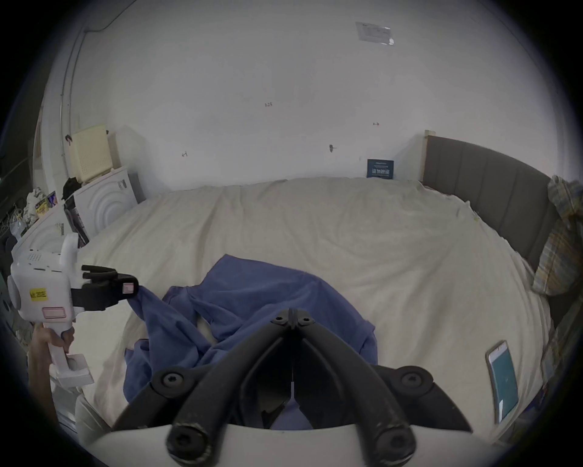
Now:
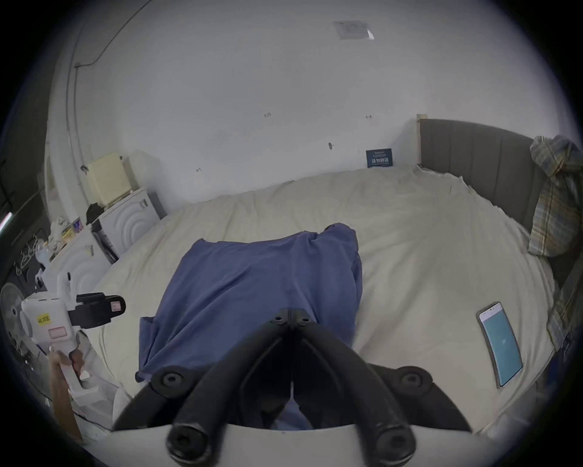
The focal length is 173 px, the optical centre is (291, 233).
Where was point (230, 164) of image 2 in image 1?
[220, 153]
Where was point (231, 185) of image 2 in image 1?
[217, 175]
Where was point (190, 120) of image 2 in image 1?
[185, 99]
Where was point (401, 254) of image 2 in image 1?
[415, 282]
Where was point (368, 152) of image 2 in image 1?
[369, 161]
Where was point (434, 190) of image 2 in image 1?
[440, 211]
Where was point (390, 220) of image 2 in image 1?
[400, 240]
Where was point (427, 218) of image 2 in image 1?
[437, 242]
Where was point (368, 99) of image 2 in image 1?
[379, 107]
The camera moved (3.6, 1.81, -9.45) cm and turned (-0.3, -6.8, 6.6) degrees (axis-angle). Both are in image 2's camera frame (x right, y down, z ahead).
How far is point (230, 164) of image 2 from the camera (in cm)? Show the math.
Same point in image 1: (220, 153)
Lens distortion: too large to triangulate
Estimated depth ≈ 111.2 cm
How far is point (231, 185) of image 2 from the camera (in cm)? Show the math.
Same point in image 1: (217, 175)
Lens distortion: too large to triangulate
Estimated depth ≈ 119.4 cm
